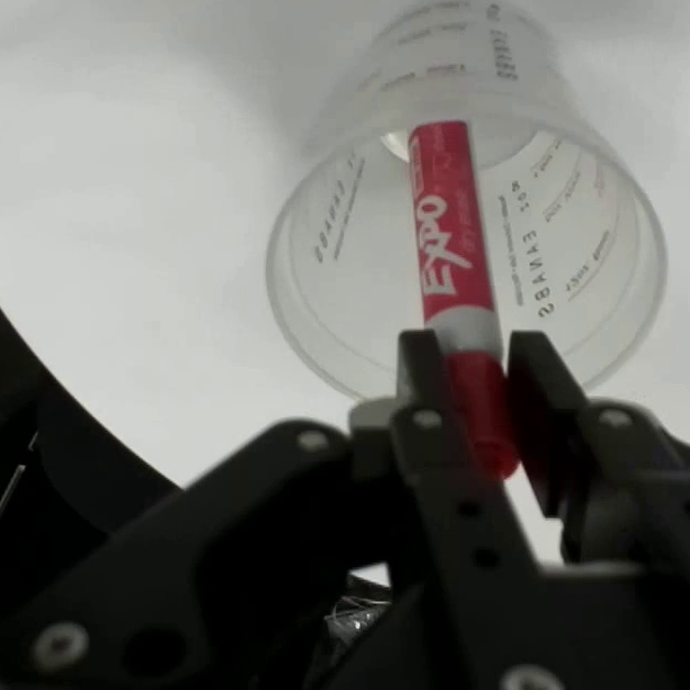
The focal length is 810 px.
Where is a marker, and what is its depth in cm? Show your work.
Pixel: (454, 227)
Opposite edges: (423, 308), (493, 297)
Size in the image = √((493 − 423)² + (308 − 297)²) = 71 px
True size ≈ 1.6 cm
Depth = focal length × true size ÷ size in the image = 810 × 1.6 ÷ 71 = 18.3 cm
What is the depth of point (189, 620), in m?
0.087
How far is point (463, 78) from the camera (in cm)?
19.5
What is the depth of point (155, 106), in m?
0.287
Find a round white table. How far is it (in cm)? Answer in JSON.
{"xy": [109, 227], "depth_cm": 32.5}
